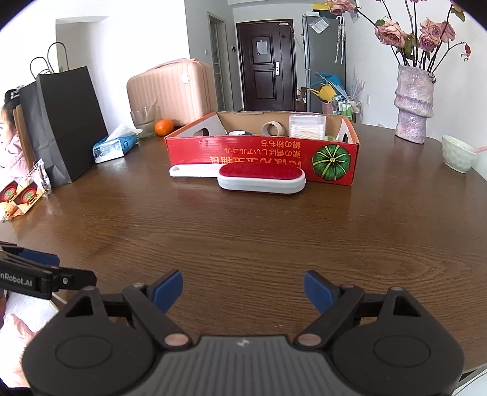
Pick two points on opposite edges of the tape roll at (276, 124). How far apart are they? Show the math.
Real size ~ 5.2 cm
Edge pixels: (261, 129), (284, 129)
Size in pixels = 284 - 261 = 23 px
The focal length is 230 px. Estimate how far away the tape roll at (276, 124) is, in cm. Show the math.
Distance = focal length * real size / size in pixels = 230 * 5.2 / 23 = 52.0 cm
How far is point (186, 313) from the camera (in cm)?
17.5
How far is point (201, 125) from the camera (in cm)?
46.6
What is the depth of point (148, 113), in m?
0.653
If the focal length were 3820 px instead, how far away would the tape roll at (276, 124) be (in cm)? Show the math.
Distance = focal length * real size / size in pixels = 3820 * 5.2 / 23 = 863.7 cm
